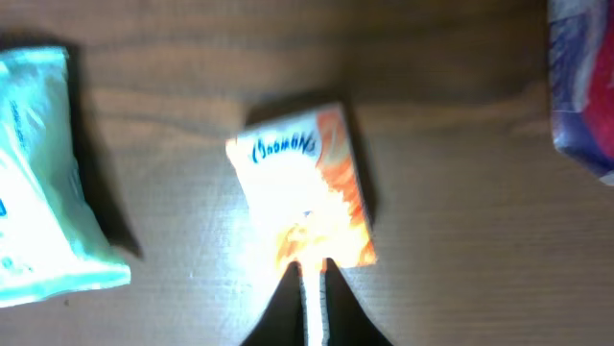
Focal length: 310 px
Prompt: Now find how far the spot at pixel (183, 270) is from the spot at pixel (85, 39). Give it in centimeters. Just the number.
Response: 13.4

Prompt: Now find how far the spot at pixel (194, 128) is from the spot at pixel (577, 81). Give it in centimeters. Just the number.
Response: 17.3

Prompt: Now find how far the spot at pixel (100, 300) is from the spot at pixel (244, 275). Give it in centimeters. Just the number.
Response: 9.6

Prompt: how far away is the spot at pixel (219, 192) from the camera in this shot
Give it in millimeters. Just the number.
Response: 170

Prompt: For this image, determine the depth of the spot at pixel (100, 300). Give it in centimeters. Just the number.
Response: 19.4

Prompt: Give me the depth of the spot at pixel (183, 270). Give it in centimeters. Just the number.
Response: 18.4

